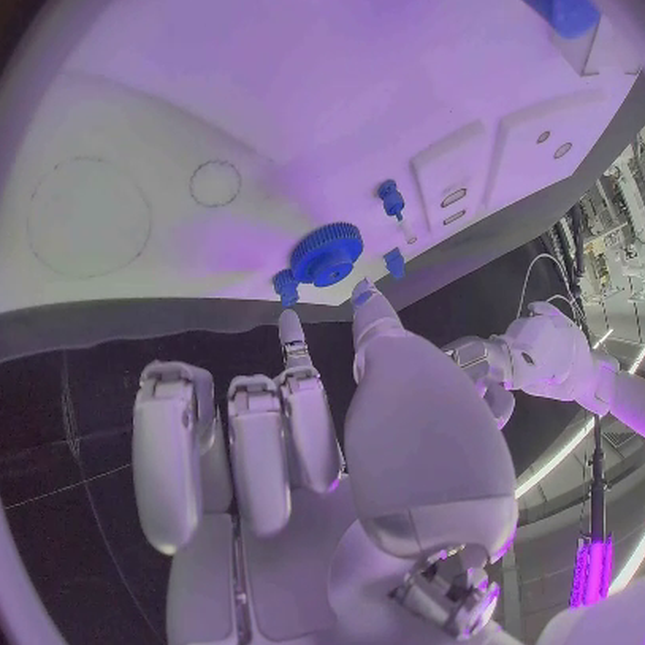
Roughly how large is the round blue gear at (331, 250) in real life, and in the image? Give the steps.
Real span ≈ 5.6 cm
Opposite edges: (301, 281), (356, 226)
Apparent span = sqrt((356 - 301)^2 + (281 - 226)^2) = 78 px
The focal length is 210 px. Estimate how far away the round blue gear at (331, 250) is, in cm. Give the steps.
Distance = focal length * real span / apparent span = 210 * 5.6 / 78 = 15.1 cm
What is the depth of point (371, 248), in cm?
20.1
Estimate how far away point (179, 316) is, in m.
0.149
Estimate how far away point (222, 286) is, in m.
0.145
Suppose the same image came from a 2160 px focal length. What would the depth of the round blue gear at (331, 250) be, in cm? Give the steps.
Distance = focal length * real span / apparent span = 2160 * 5.6 / 78 = 155.1 cm
